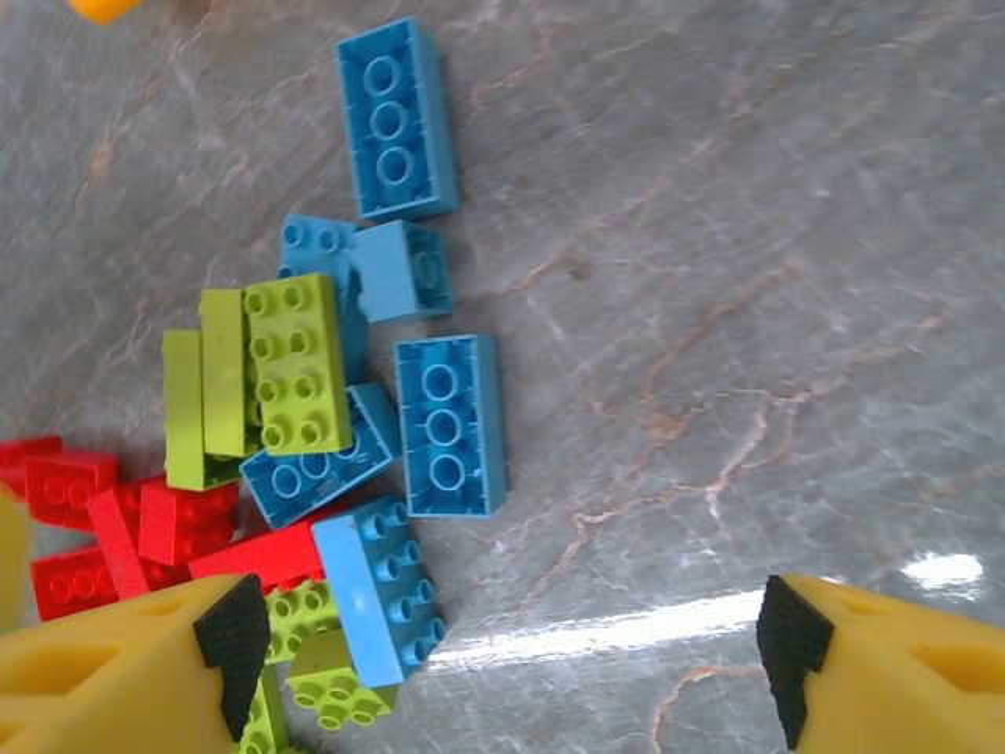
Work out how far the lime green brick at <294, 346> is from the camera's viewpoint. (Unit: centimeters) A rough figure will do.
The camera is 22 centimeters from the lime green brick at <294, 346>.
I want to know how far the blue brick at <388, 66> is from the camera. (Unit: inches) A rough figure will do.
The camera is 9 inches from the blue brick at <388, 66>.
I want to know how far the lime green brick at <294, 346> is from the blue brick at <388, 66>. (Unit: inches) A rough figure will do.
~4 inches
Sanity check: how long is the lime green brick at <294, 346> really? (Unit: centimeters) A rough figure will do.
6 centimeters, roughly.
